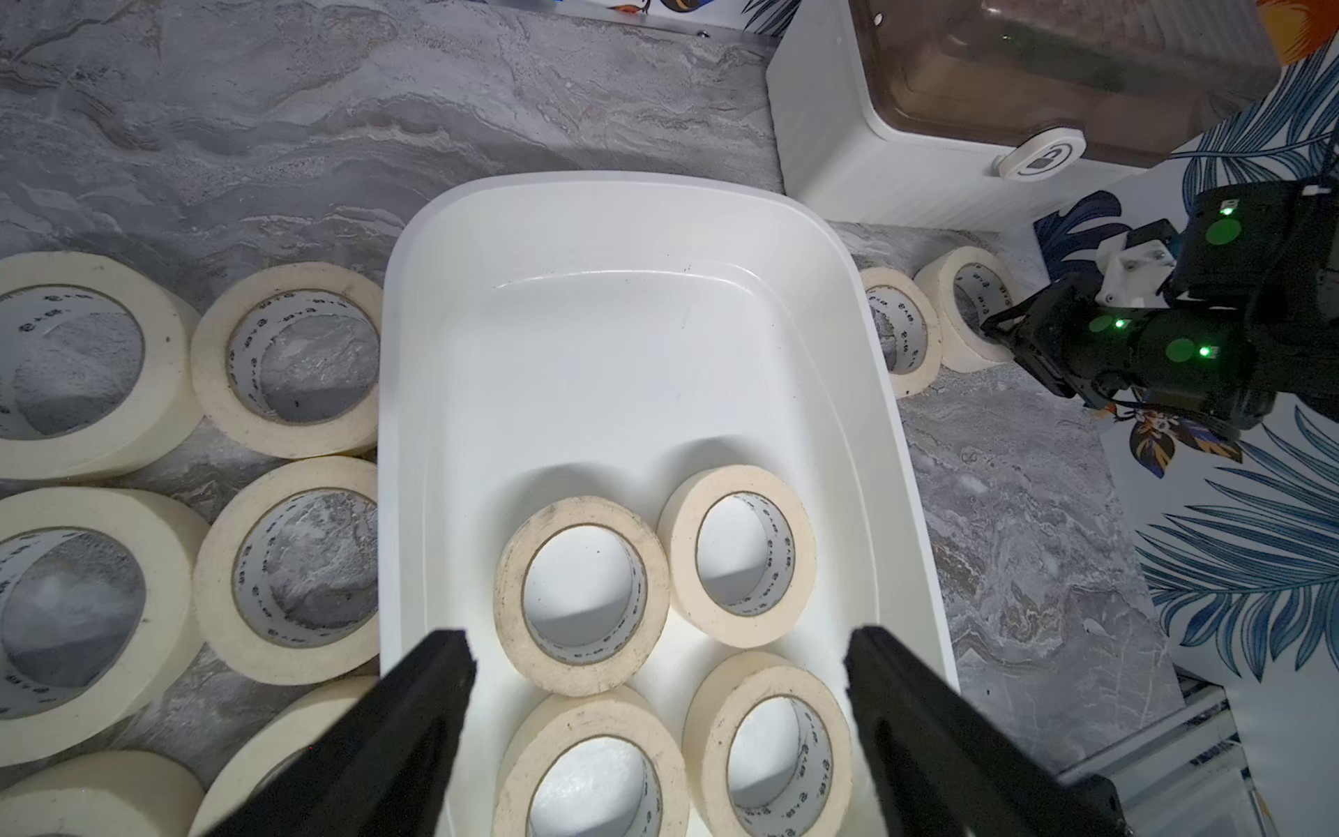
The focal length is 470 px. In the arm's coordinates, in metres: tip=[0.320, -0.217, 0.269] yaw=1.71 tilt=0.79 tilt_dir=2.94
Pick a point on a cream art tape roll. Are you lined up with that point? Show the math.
Cream art tape roll: at (104, 451)
Going straight down, the gripper lands at: (546, 567)
Gap right in the image ~ -0.233 m
Gap up in the image ~ 0.062 m
Image right, in the arm's axes = (cos(yaw), sin(yaw)) = (cos(1.71), sin(1.71)) = (-0.139, 0.990)
Image up, in the arm's axes = (-sin(yaw), cos(yaw)) = (-0.990, -0.139)
Move = gap right * image right + gap up * image up = -0.233 * (-0.139, 0.990) + 0.062 * (-0.990, -0.139) = (-0.029, -0.239) m
New position = tip + move = (0.320, -0.217) + (-0.029, -0.239) = (0.291, -0.456) m
Length of the move = sqrt((-0.029)**2 + (-0.239)**2) = 0.241 m
Lined up (within 0.02 m)? 0.241 >= 0.02, so no
